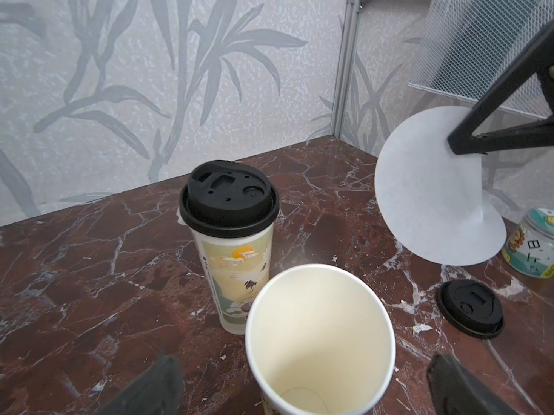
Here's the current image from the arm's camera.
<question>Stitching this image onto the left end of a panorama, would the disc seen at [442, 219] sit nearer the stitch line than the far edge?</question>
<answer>yes</answer>
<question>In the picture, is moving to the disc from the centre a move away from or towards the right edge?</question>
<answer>towards</answer>
